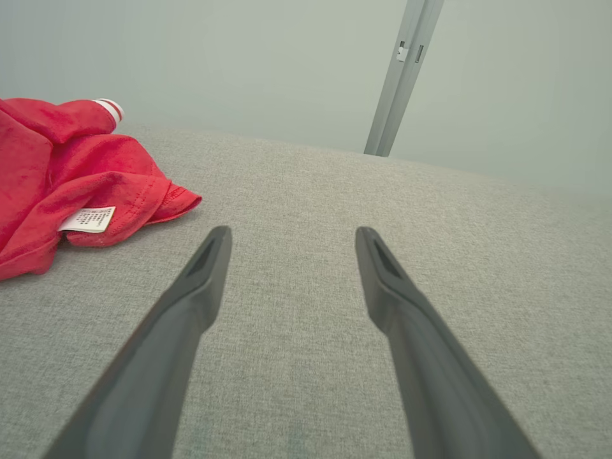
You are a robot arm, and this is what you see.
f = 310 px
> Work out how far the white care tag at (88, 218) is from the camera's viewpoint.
20.1 centimetres.
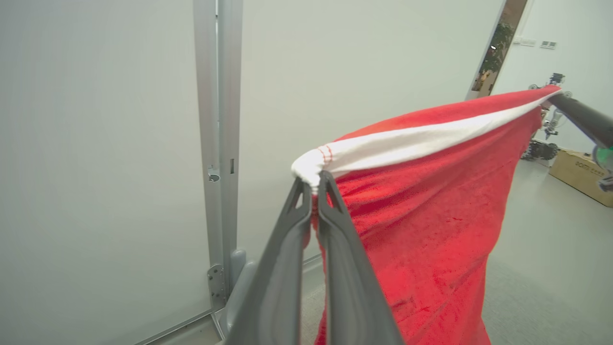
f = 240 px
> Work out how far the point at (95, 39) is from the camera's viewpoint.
24.0 centimetres.
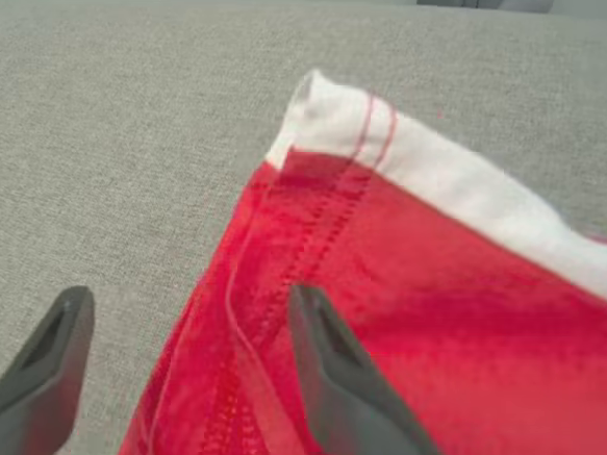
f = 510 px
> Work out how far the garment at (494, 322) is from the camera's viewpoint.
16.7 centimetres.
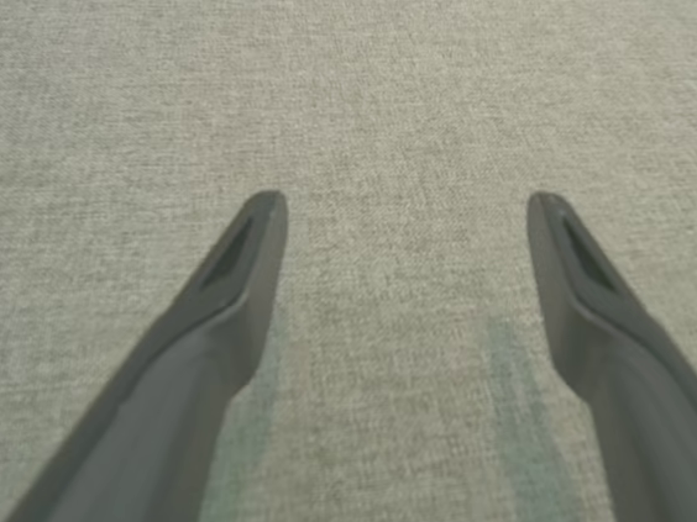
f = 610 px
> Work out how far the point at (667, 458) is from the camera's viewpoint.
6.7 centimetres.
